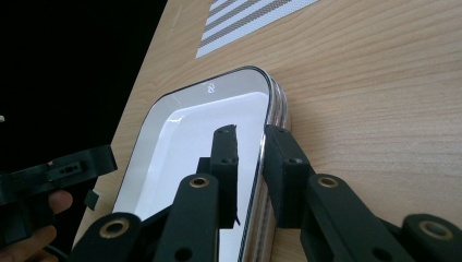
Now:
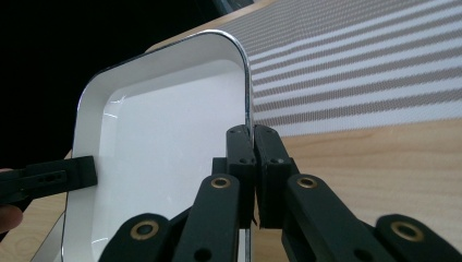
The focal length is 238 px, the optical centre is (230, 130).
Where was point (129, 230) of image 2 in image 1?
on the gripper
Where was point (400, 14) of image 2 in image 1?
out of view
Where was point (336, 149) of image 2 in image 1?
out of view
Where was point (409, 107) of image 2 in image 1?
out of view
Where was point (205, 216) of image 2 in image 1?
on the gripper
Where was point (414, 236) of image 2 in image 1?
on the gripper
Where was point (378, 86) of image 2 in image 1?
out of view
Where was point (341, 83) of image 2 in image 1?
out of view
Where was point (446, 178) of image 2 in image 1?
out of view
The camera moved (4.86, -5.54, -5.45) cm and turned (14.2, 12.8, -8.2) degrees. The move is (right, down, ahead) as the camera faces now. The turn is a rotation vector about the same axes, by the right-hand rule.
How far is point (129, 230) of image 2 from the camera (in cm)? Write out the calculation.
Same point in image 1: it moves with the camera, so can't triangulate
Estimated depth ~ 5.4 cm
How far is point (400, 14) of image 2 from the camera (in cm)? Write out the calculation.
Same point in image 1: out of view, so can't triangulate
Estimated depth ~ 24.1 cm
